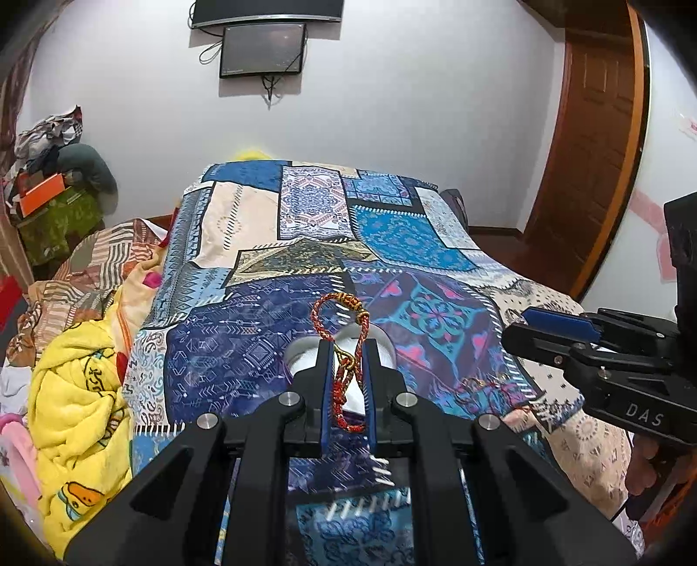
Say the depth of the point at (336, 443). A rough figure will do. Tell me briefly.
19 cm or so.

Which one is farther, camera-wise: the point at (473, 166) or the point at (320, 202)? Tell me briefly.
The point at (473, 166) is the farther one.

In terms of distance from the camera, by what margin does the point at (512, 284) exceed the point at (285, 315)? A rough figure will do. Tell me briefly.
The gap is 15 cm.

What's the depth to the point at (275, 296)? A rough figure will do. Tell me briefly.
29 cm, roughly.

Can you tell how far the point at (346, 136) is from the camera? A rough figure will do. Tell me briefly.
129 cm from the camera.

